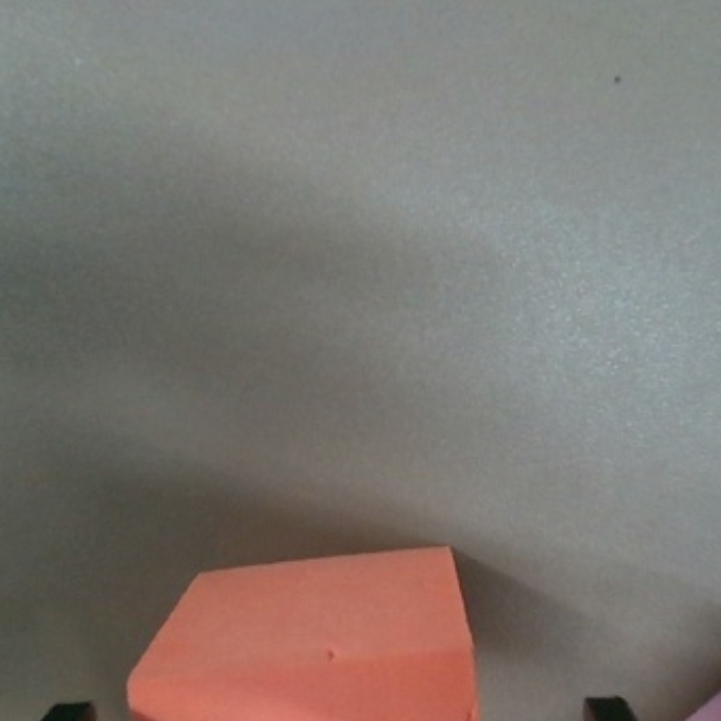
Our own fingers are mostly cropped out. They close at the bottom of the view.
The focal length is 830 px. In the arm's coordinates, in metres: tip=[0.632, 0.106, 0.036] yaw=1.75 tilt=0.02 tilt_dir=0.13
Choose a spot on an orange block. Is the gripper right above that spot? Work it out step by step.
Orange block: at (305, 700)
Going straight down, the gripper lands at: (344, 711)
Error right in the picture: about -0.005 m
Error up in the picture: about 0.014 m
Picture right, in the arm's axes = (cos(yaw), sin(yaw)) = (cos(1.75), sin(1.75)) = (-0.178, 0.984)
Picture up, in the arm's axes = (-sin(yaw), cos(yaw)) = (-0.984, -0.178)
Move = error right * picture right + error up * picture up = -0.005 * (-0.178, 0.984) + 0.014 * (-0.984, -0.178) = (-0.013, -0.007) m
New position = tip + move = (0.632, 0.106) + (-0.013, -0.007) = (0.619, 0.099) m
Distance to move = sqrt((-0.013)^2 + (-0.007)^2) = 0.015 m
Lined up (within 0.02 m)? 0.015 < 0.02, so yes
